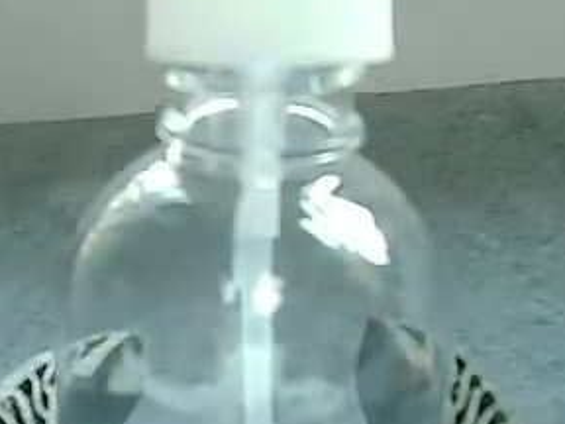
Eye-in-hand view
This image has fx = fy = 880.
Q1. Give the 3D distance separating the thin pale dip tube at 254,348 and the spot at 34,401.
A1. The distance of the thin pale dip tube at 254,348 from the spot at 34,401 is about 0.04 m.

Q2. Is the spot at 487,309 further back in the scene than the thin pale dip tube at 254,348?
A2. yes

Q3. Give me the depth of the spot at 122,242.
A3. Seen from the camera, the spot at 122,242 lies at a depth of 0.12 m.

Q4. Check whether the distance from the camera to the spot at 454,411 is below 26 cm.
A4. yes

